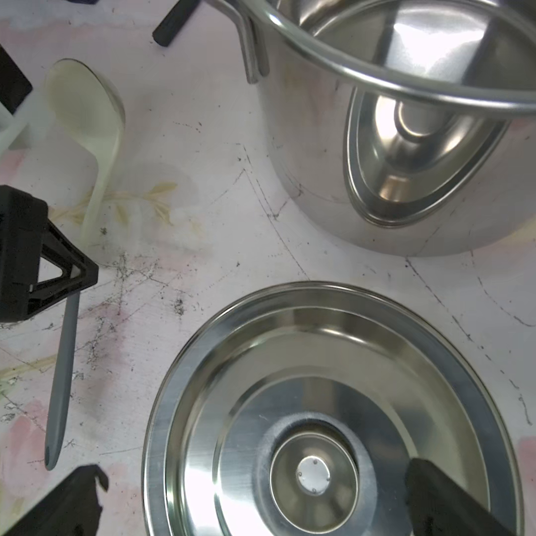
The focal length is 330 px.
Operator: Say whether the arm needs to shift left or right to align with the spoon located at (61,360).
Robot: Should be left.
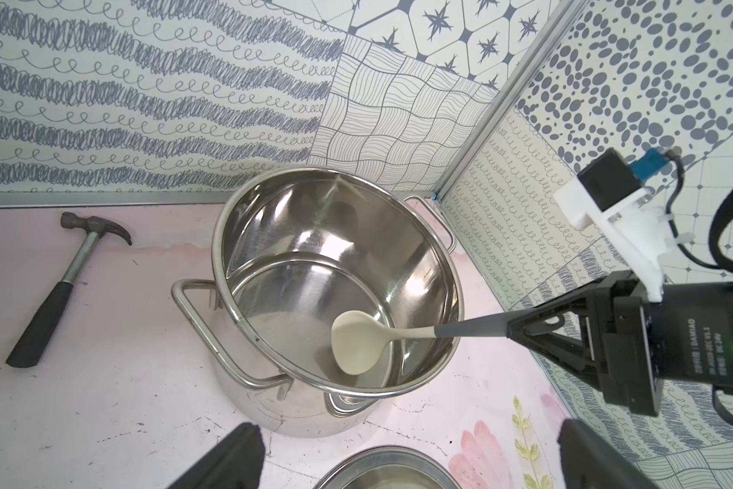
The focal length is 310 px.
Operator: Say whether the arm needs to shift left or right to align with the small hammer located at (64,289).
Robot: Should be left.
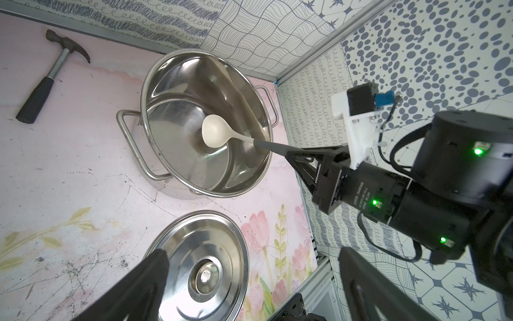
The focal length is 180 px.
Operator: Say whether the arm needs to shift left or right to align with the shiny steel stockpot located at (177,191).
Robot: Should be left.
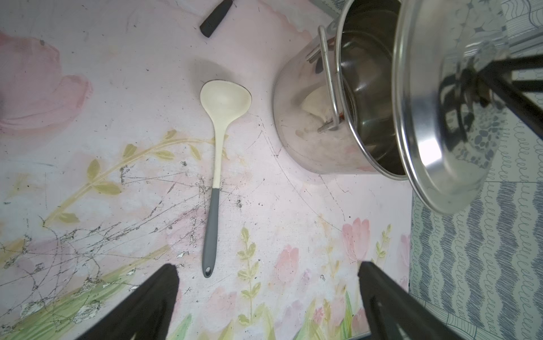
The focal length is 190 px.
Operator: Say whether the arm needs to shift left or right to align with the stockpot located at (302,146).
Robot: Should be right.
